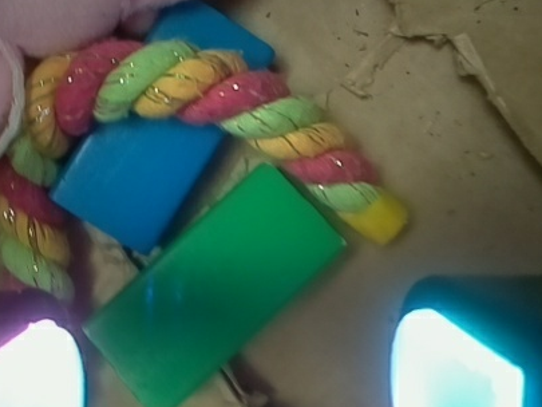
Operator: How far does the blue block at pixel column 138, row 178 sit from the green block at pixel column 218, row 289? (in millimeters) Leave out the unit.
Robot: 36
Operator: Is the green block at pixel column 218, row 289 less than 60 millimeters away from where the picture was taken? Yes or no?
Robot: no
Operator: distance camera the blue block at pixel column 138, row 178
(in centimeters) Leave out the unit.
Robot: 11.4
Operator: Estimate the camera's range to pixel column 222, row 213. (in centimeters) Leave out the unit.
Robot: 11.6
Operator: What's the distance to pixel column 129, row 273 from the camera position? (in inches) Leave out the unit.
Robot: 5.2
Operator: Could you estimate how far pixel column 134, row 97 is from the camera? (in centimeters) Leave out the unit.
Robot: 10.1
